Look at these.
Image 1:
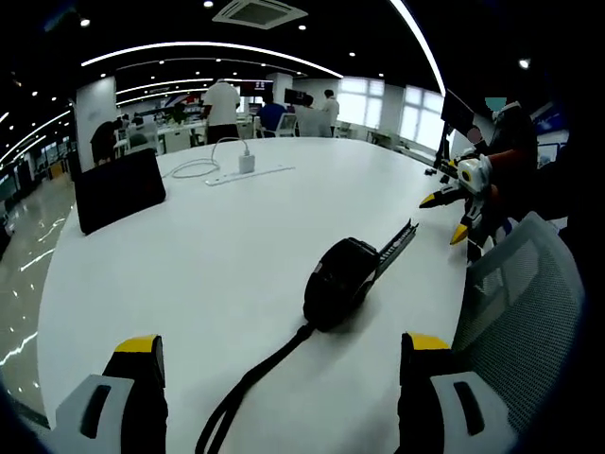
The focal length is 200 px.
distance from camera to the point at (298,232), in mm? 341 mm.
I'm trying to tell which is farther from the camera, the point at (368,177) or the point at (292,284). The point at (368,177).
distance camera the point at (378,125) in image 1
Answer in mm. 4709 mm.
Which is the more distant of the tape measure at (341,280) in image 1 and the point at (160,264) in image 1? The point at (160,264) in image 1.
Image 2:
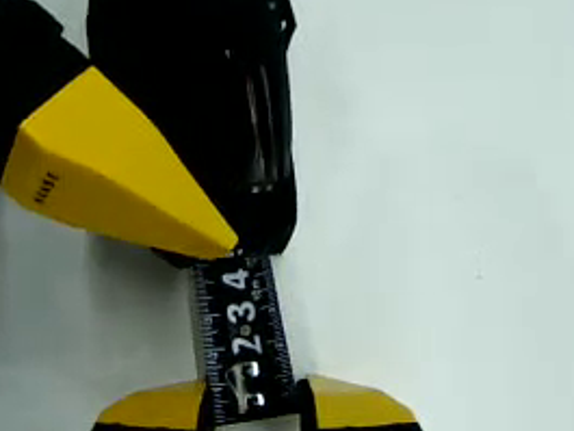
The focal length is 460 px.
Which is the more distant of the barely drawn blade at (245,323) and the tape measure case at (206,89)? The barely drawn blade.
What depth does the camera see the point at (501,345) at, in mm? 136 mm.
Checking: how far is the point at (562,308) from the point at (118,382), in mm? 150 mm.
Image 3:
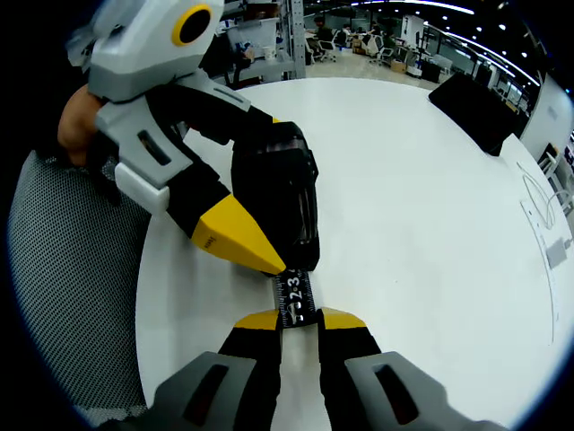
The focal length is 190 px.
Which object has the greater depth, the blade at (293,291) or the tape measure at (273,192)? The blade.
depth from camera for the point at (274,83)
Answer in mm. 369 mm.
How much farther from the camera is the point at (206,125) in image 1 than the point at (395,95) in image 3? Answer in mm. 2140 mm.
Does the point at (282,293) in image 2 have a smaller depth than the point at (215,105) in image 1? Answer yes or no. Yes.
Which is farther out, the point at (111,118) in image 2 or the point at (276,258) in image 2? The point at (276,258) in image 2.
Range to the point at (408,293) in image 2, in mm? 143 mm.
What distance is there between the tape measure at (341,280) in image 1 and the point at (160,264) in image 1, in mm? 249 mm.
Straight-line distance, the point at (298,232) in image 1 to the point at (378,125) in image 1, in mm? 5936 mm.
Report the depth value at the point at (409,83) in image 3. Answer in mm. 2406 mm.
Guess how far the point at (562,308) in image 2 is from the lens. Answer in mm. 140 mm.
